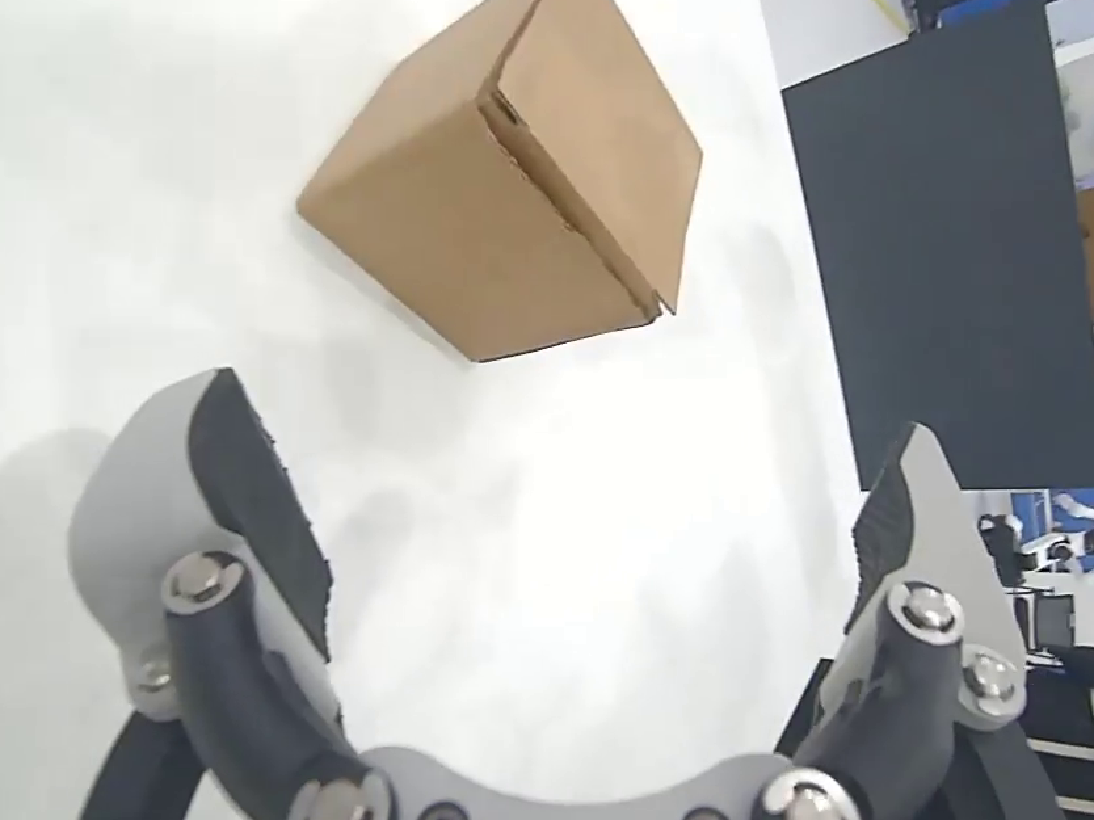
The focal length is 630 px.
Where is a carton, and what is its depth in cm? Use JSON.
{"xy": [513, 171], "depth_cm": 15.3}
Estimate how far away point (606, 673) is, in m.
0.28
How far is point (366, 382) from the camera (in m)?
0.20
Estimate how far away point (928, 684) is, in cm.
7.3
